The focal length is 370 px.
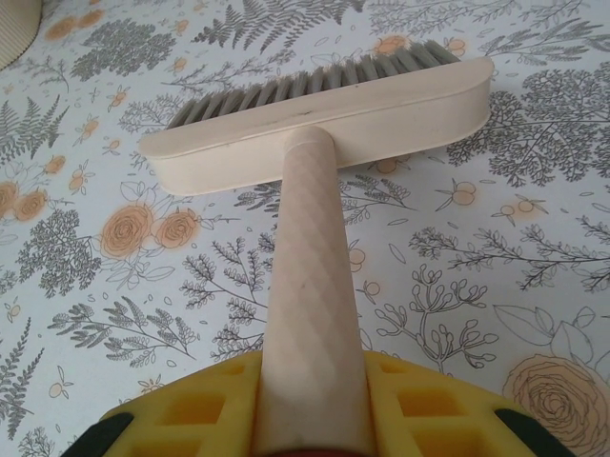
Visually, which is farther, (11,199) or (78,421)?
(11,199)

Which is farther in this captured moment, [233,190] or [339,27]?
[339,27]

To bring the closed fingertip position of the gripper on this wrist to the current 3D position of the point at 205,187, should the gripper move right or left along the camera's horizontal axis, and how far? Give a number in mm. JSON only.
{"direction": "left", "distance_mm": 46}

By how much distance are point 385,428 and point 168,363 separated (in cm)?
17.1

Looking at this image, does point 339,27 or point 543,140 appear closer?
point 543,140

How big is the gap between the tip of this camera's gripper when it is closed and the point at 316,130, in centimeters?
8.9

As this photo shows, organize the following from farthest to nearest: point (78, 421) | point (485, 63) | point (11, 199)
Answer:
point (11, 199) → point (78, 421) → point (485, 63)

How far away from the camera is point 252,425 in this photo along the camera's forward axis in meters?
0.071

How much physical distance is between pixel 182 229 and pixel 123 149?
10.5 cm

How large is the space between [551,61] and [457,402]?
239 millimetres

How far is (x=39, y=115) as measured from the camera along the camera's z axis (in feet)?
1.157

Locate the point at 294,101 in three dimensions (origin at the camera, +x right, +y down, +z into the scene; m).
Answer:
(-0.006, -0.054, 0.157)

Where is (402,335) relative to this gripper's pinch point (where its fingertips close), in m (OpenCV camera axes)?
(0.044, 0.016, 0.084)

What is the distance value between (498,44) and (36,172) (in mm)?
370

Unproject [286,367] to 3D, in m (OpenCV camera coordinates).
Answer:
(-0.004, 0.028, 0.074)

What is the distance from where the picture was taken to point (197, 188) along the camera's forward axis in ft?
0.541

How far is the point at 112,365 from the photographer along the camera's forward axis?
0.212 m

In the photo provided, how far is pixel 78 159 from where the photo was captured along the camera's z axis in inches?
12.05

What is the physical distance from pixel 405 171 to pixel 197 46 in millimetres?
235

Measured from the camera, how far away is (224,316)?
207mm

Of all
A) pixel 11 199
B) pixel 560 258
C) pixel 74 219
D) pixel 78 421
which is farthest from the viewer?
pixel 11 199

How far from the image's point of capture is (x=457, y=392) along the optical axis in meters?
0.071

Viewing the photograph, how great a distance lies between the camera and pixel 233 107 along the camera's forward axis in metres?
0.178

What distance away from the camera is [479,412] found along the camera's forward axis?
0.065 meters

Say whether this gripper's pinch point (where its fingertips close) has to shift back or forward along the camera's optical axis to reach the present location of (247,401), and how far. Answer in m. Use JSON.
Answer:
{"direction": "back", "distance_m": 0.022}

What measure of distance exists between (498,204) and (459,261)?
0.038 m

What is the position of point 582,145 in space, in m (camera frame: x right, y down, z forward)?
(0.147, -0.044, 0.196)
